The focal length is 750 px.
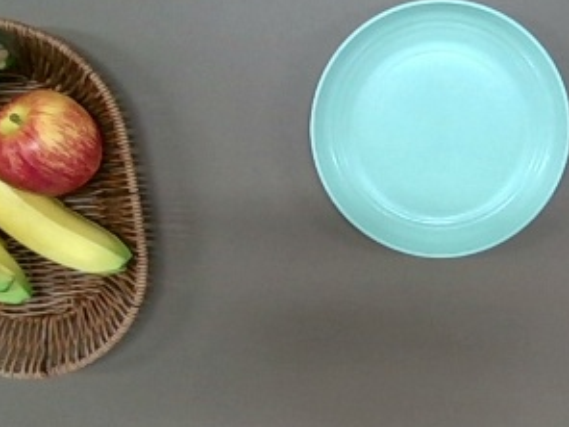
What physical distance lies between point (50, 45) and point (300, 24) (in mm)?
181

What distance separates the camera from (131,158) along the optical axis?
0.588 m

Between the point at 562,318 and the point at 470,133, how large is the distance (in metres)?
0.176

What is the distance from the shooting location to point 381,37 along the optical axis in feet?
1.822

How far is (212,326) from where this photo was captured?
2.110 ft

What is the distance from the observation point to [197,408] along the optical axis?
2.177 feet

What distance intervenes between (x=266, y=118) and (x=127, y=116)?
10.8 cm

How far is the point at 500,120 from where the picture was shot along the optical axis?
1.841 ft

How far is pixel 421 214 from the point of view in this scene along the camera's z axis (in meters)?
0.585

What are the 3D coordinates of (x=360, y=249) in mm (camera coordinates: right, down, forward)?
(63, 29, 609)

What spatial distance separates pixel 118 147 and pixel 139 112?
0.128ft

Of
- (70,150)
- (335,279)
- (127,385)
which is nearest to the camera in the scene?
(70,150)

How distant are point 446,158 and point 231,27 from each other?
194mm

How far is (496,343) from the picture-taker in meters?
0.609

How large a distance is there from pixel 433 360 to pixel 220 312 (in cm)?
18.3

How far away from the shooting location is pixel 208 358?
651 mm

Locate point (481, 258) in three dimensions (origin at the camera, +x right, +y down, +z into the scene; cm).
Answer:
(16.1, 3.7, 59.5)

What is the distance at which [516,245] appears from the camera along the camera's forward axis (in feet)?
1.929

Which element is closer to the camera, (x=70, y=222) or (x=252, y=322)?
(x=70, y=222)

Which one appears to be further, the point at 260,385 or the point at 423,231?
the point at 260,385

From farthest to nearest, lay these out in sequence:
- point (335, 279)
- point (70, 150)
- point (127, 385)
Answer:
point (127, 385), point (335, 279), point (70, 150)

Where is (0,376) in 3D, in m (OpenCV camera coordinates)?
(-0.221, 0.129, 0.644)
